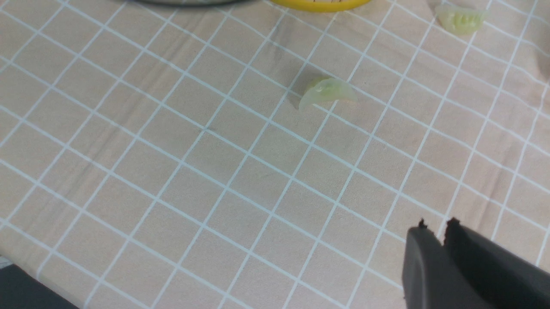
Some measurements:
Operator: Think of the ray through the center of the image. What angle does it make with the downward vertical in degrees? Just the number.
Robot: 19
